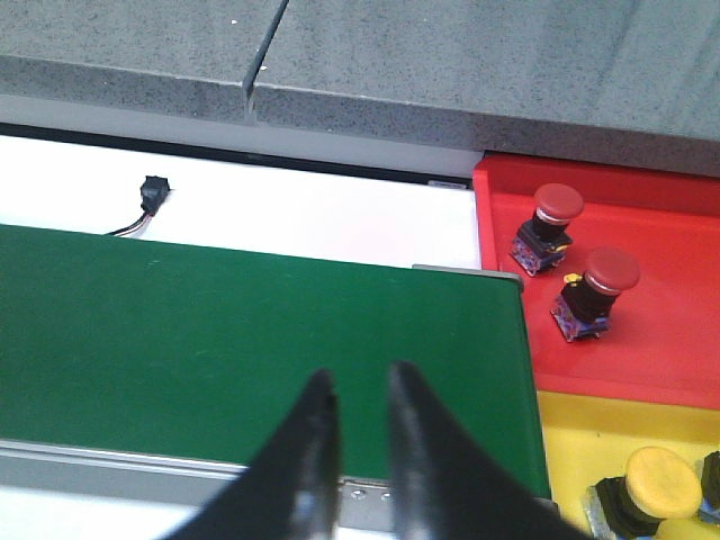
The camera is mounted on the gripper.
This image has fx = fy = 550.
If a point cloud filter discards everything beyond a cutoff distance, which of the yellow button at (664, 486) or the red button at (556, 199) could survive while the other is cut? The yellow button.
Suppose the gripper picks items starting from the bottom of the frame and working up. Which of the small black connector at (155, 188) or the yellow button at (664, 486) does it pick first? The yellow button.
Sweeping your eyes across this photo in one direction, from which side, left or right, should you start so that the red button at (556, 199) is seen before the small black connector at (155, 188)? Right.
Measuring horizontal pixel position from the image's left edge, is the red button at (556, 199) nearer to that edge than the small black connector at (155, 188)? No.
